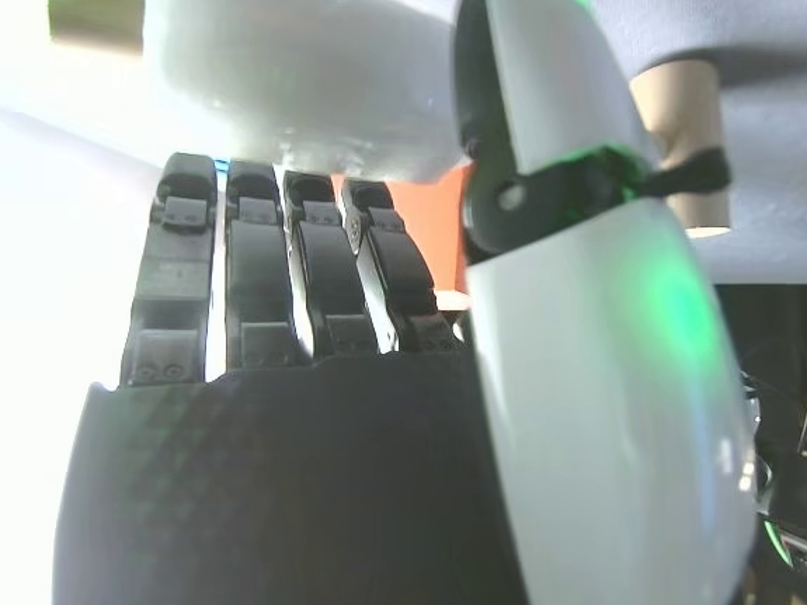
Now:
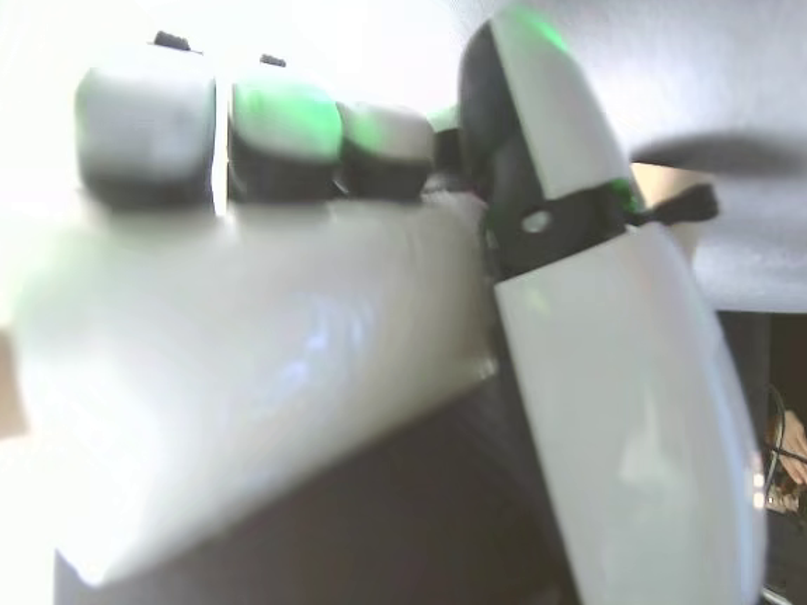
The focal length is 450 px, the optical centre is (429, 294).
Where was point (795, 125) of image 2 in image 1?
[782, 37]
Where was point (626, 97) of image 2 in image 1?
[626, 15]
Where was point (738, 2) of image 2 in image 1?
out of view
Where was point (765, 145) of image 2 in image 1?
[758, 62]
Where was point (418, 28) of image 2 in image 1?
out of view
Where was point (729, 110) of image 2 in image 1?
[719, 24]
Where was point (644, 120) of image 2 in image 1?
[645, 39]
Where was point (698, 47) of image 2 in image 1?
out of view
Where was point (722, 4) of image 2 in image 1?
out of view
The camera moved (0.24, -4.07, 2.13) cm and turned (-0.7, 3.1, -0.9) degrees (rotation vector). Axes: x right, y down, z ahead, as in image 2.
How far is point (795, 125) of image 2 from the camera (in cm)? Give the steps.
In image 1: (782, 37)
Lens distortion: too large to triangulate
Depth by eye ≈ 14.8 cm
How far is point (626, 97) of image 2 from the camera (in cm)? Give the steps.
In image 1: (626, 15)
Lens distortion: too large to triangulate
Depth by eye ≈ 14.1 cm
